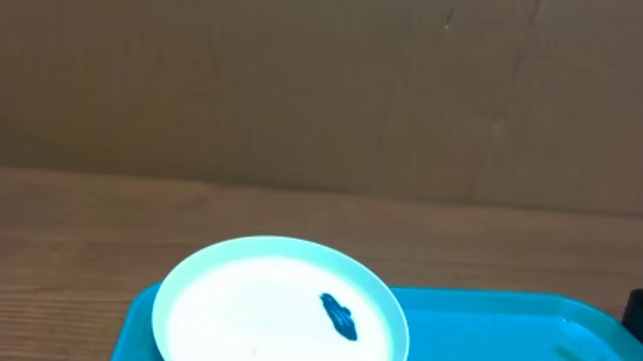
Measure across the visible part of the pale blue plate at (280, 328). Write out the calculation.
Real size ≈ 18.2 cm
Edge pixels: (153, 329), (407, 329)
Size in pixels = 407 − 153 = 254 px
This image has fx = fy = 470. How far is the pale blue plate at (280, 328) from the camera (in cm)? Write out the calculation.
Depth = focal length × real size / size in pixels = 470 × 18.2 / 254 = 33.7 cm
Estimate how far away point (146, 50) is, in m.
0.543
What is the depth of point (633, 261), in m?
0.539
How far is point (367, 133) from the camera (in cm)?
58.7
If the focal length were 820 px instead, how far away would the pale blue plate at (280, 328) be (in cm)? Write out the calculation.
Depth = focal length × real size / size in pixels = 820 × 18.2 / 254 = 58.8 cm
